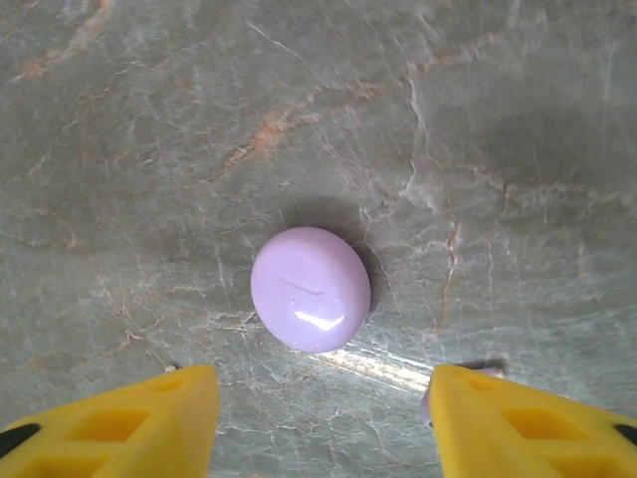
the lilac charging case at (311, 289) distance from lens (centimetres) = 14.0
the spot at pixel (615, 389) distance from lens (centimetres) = 12.2
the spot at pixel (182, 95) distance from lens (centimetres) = 17.6
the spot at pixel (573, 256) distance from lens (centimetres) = 12.0
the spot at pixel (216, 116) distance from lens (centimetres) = 17.0
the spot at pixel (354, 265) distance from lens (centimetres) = 14.0
